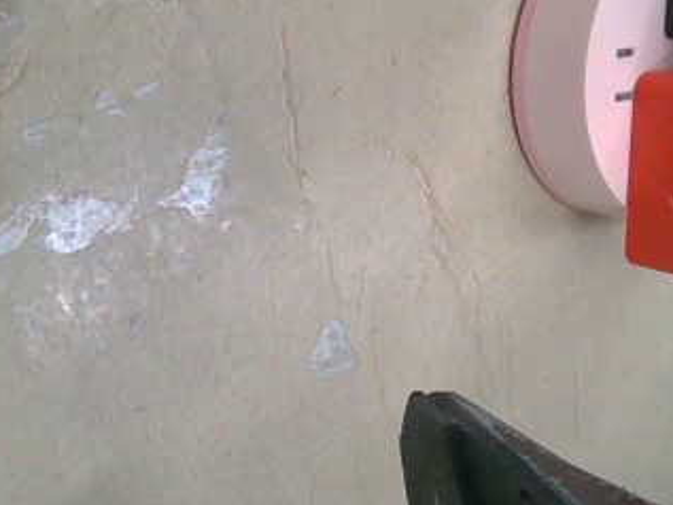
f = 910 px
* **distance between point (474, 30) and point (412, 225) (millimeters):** 61
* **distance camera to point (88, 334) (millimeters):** 226
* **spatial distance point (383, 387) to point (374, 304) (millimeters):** 28
